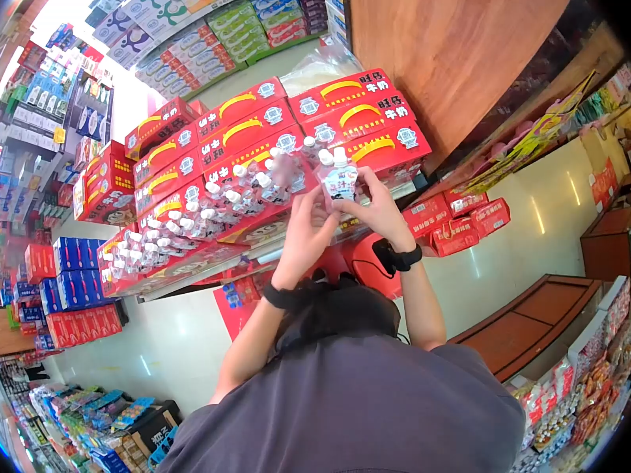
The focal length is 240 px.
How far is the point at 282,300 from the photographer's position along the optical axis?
380 mm

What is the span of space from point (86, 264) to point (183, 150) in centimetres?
172.3

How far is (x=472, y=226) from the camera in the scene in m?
1.11

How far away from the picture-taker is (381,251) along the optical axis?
0.45 metres

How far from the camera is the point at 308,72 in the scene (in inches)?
27.32

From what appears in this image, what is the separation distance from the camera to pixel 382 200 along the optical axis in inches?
15.20

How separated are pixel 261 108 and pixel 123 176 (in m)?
0.55

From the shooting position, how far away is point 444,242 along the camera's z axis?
1123 mm

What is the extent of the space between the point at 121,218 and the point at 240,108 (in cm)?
68.3

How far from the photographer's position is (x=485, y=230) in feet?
3.54

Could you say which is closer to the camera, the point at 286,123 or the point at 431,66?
the point at 431,66

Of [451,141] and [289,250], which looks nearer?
[289,250]

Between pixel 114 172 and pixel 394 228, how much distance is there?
84.3 centimetres

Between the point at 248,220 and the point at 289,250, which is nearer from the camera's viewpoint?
the point at 289,250

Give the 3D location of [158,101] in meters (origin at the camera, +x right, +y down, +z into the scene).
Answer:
(-1.639, -1.422, 1.854)

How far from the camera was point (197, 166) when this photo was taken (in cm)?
57.1

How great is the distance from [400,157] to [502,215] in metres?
1.04

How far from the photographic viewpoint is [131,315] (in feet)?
10.77

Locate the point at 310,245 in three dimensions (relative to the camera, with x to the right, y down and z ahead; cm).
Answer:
(-0.8, 1.4, 37.6)

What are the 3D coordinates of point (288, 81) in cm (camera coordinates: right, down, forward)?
(-9.0, -55.4, 73.0)

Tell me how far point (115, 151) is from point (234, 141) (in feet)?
1.62
